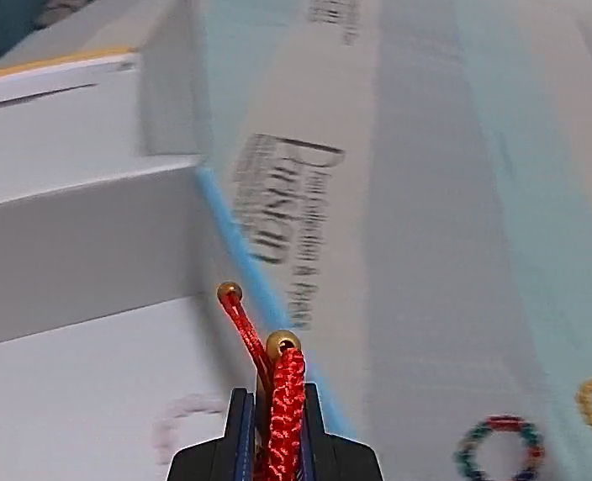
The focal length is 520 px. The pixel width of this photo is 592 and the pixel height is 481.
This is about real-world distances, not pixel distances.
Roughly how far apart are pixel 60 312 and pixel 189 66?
0.19 metres

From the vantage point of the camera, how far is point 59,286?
12.90 inches

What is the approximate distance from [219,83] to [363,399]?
468 millimetres

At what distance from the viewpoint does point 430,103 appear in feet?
2.20

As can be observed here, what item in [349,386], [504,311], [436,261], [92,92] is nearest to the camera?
[349,386]

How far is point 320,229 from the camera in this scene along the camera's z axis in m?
0.46

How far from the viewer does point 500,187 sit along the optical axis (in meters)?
0.55

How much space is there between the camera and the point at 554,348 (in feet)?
1.26

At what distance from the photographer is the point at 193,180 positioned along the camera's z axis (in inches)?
12.71

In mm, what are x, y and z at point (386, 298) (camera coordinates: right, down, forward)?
(73, 46, 410)

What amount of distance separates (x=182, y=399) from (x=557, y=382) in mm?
284

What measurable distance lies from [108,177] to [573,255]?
44.0 centimetres

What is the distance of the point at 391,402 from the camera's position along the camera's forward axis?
337mm

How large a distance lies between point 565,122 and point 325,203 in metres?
0.45

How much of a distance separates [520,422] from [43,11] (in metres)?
1.01

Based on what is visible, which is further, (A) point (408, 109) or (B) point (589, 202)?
(A) point (408, 109)

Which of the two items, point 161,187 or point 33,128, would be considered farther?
point 33,128

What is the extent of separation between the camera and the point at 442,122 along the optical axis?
2.097 ft

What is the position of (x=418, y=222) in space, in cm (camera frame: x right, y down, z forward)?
(11.7, -1.8, 48.6)

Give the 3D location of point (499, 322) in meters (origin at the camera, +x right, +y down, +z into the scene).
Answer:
(0.169, 0.065, 0.401)

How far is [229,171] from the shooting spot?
518mm

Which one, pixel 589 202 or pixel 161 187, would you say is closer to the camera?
pixel 161 187

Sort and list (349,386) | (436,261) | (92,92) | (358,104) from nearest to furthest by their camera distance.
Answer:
(349,386), (436,261), (92,92), (358,104)
